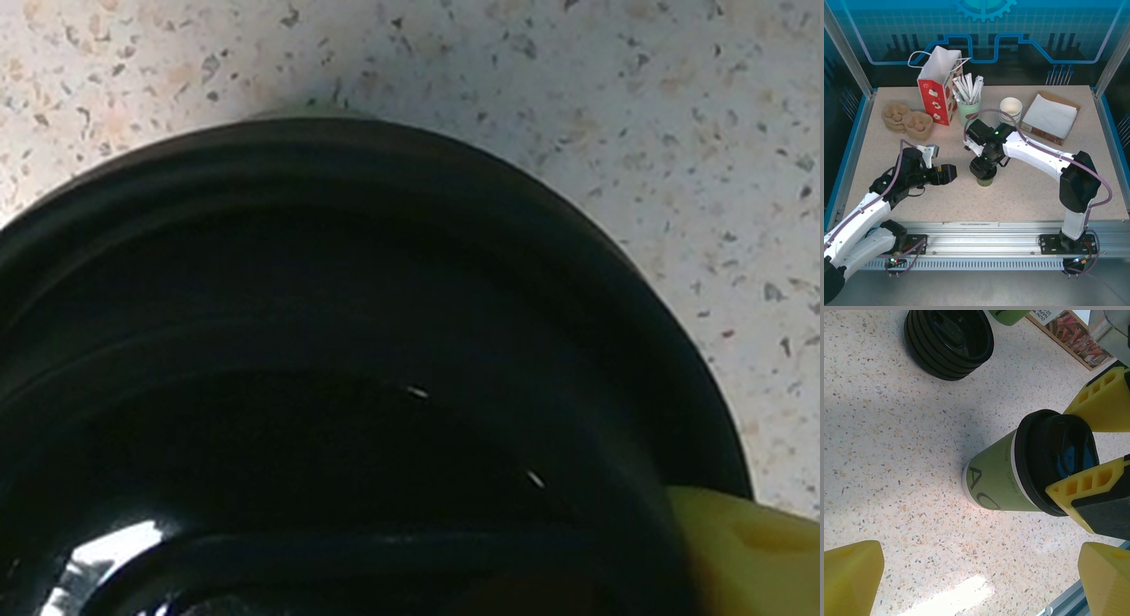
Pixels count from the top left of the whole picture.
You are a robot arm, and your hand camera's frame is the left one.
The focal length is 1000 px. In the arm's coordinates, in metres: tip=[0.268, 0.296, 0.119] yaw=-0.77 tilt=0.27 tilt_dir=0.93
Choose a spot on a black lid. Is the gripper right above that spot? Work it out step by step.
Black lid: at (295, 313)
Spot straight below the gripper: (286, 540)
Offset right in the image: about 0.002 m
Offset up in the image: about 0.028 m
Image right, in the arm's axes = (cos(yaw), sin(yaw)) = (cos(-0.77), sin(-0.77)) = (0.718, -0.696)
Image up, in the arm's axes = (-sin(yaw), cos(yaw)) = (0.696, 0.718)
Move = offset right * image right + offset up * image up = 0.002 * (0.718, -0.696) + 0.028 * (0.696, 0.718) = (0.021, 0.019) m
Goal = tip + move = (0.268, 0.296) + (0.021, 0.019) = (0.289, 0.315) m
Distance to move = sqrt(0.021^2 + 0.019^2) = 0.028 m
Lined up (within 0.02 m)? 0.028 >= 0.02, so no
